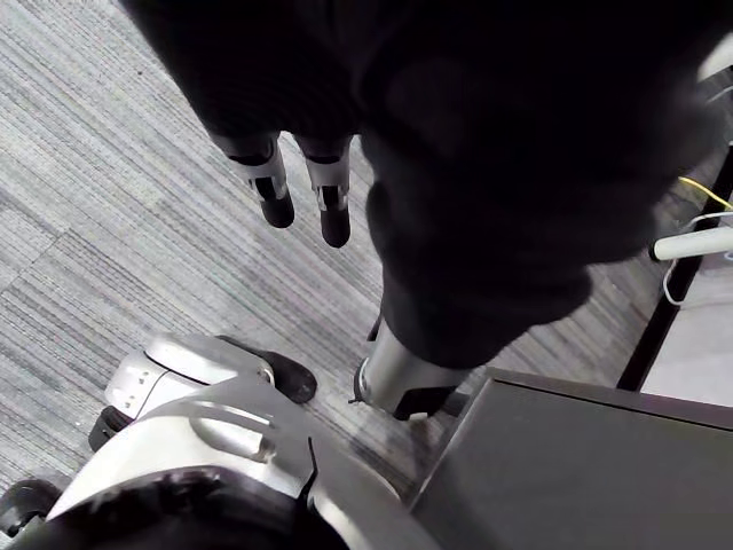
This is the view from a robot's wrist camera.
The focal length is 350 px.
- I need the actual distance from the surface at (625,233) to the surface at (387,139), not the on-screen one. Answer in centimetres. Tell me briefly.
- That's roughly 4.4 cm.
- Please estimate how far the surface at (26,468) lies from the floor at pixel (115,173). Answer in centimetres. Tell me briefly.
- Around 44.0 cm.
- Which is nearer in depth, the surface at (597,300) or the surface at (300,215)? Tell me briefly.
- That's the surface at (300,215).
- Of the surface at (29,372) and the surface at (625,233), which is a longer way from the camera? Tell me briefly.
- The surface at (29,372) is further.
